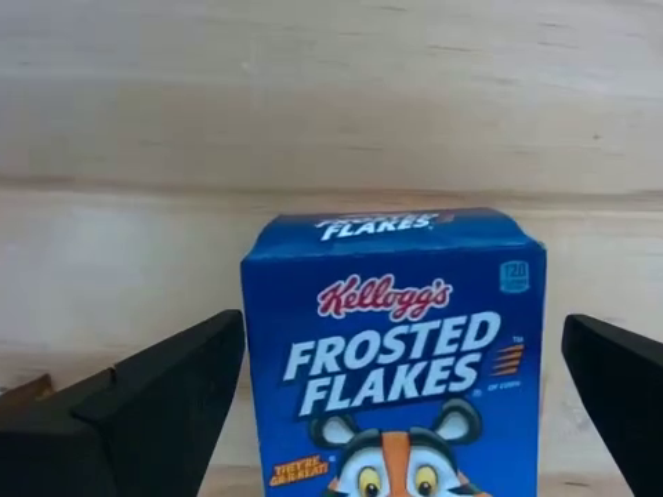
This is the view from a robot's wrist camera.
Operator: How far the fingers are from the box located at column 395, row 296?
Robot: 1.0 centimetres
